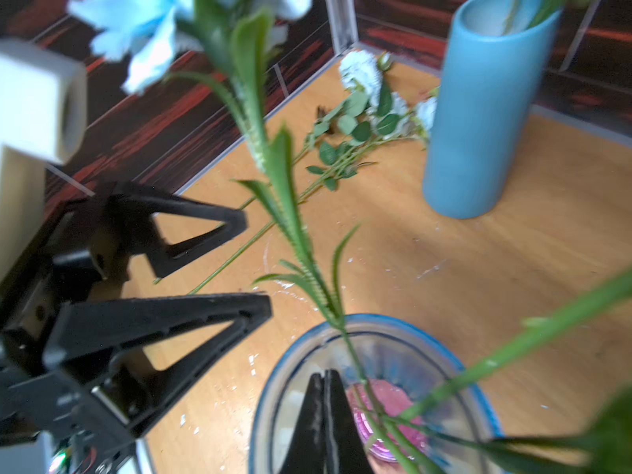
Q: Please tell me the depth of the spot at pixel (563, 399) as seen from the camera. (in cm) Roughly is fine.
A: 25
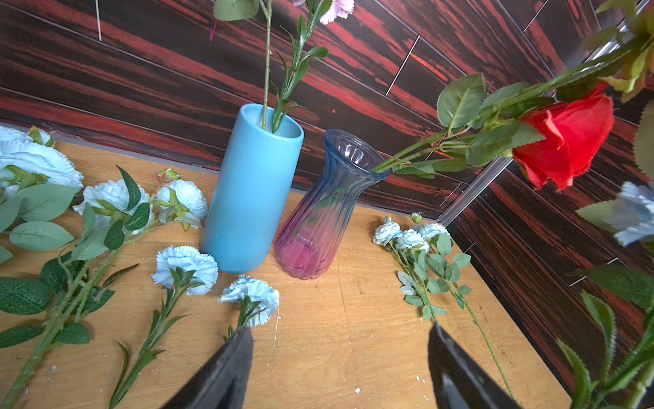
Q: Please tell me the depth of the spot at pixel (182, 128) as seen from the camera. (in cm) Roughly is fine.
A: 41
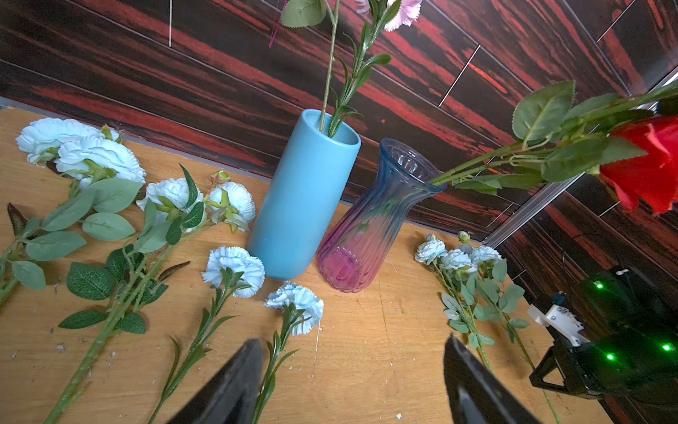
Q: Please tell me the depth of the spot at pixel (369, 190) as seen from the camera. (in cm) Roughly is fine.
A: 32
